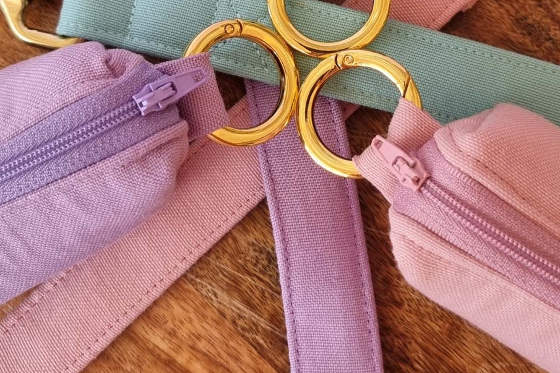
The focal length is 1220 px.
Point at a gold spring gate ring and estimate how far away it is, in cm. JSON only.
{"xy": [323, 79], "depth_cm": 32.0}
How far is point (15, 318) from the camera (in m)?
0.329
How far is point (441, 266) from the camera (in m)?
0.295
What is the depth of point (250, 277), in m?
0.335
